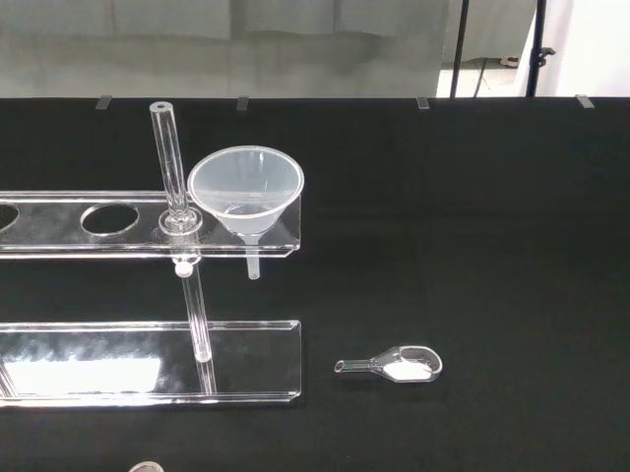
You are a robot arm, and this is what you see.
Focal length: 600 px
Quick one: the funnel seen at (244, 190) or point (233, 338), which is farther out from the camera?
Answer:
point (233, 338)
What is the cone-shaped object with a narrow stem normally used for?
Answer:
Pouring substances into narrow openings
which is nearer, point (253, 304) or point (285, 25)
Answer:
point (253, 304)
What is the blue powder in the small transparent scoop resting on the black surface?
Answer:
The material in the scoop appears white, not blue.
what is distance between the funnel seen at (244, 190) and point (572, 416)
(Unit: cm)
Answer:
37.4
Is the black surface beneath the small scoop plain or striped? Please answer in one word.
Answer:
Plain
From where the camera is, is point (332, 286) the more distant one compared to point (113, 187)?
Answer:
no
